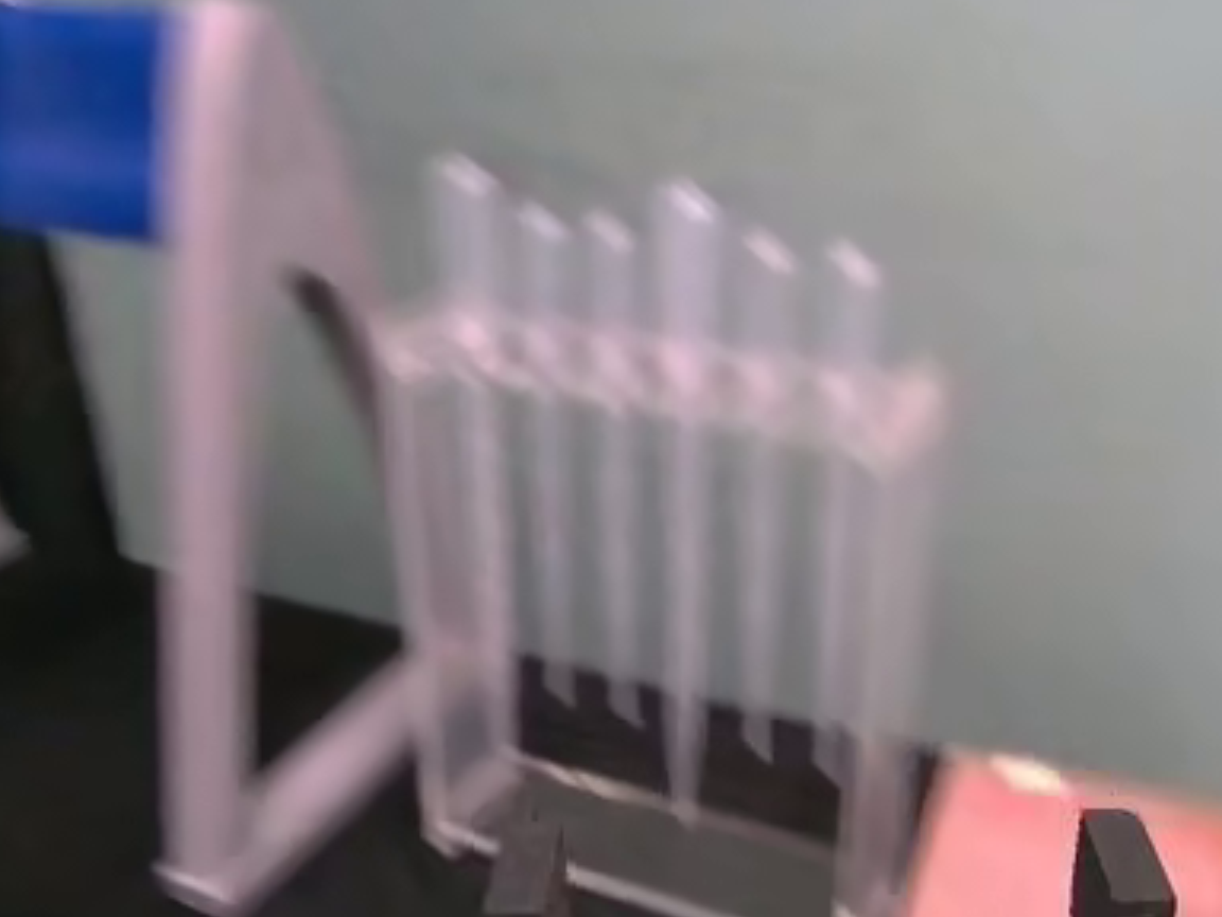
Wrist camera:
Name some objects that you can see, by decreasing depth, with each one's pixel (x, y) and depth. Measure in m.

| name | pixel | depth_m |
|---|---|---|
| clear plastic pipette | [469, 208] | 0.352 |
| clear plastic pipette | [545, 243] | 0.347 |
| clear plastic pipette | [609, 243] | 0.339 |
| clear plastic pipette | [768, 272] | 0.328 |
| clear plastic pipette | [685, 221] | 0.324 |

